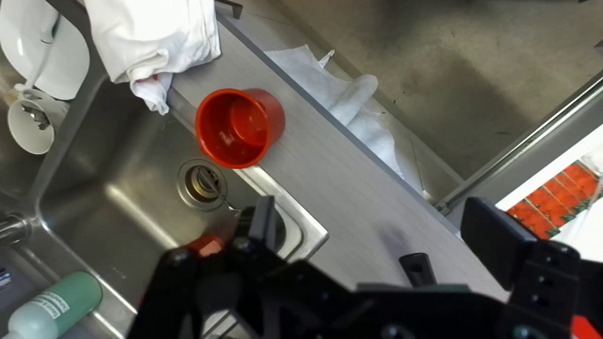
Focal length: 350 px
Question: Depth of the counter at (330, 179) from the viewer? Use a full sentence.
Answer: The distance from the camera to the counter at (330, 179) comes out to 0.450m.

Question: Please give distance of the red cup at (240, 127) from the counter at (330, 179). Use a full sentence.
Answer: The straight-line distance between the red cup at (240, 127) and the counter at (330, 179) is 0.139m.

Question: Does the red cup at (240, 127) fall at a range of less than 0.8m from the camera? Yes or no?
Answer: Yes.

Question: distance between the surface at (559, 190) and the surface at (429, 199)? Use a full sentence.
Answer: The real-world distance between the surface at (559, 190) and the surface at (429, 199) is approximately 0.201m.

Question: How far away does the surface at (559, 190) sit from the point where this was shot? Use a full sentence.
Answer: The camera is separated from the surface at (559, 190) by 0.557m.

